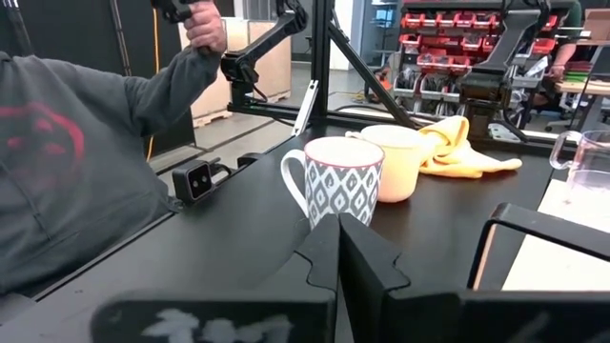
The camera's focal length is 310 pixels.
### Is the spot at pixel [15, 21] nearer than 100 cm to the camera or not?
No

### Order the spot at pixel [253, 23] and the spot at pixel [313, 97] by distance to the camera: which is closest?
The spot at pixel [313, 97]

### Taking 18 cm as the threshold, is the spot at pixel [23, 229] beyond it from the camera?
Yes

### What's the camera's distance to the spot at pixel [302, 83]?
Approximately 441 cm

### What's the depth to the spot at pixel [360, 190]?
Approximately 30 cm

